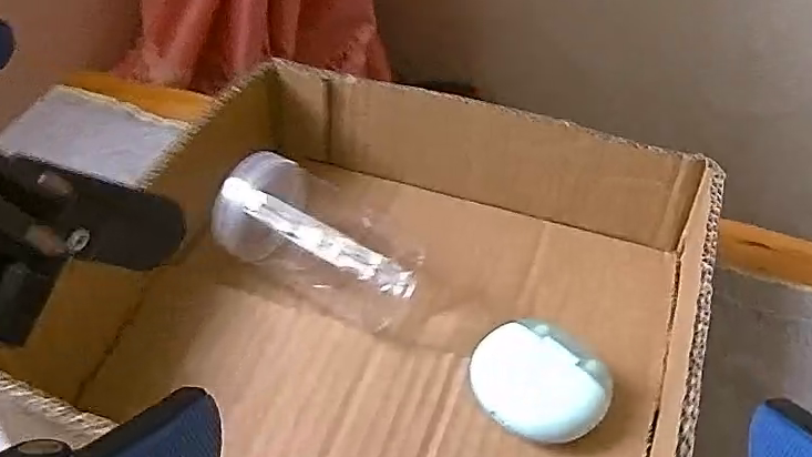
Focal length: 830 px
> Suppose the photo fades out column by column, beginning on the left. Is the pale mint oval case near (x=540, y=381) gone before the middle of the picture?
no
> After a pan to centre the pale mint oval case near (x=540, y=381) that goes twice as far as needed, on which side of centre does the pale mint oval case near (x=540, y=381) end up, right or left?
left
